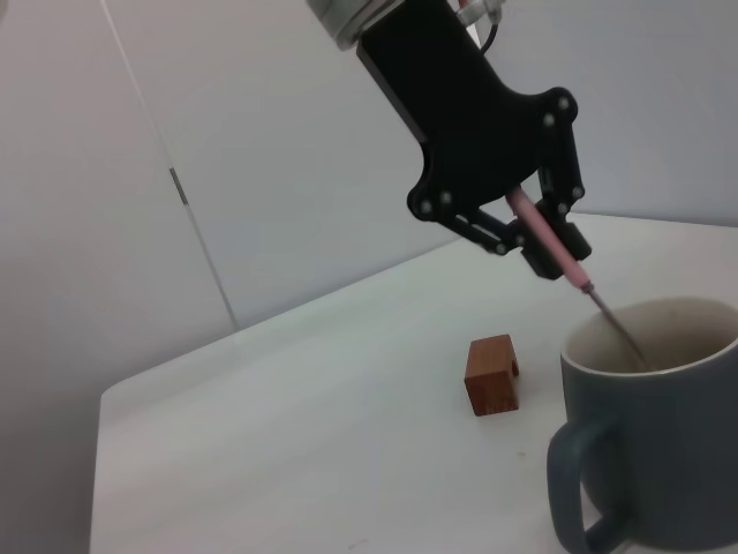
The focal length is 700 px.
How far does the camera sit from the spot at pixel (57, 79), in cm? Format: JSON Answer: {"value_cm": 74.6}
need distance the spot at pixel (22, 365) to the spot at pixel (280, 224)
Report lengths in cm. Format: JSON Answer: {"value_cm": 32.7}
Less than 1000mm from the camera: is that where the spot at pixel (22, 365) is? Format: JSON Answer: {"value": true}
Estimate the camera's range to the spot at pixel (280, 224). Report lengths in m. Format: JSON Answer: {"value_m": 0.852}
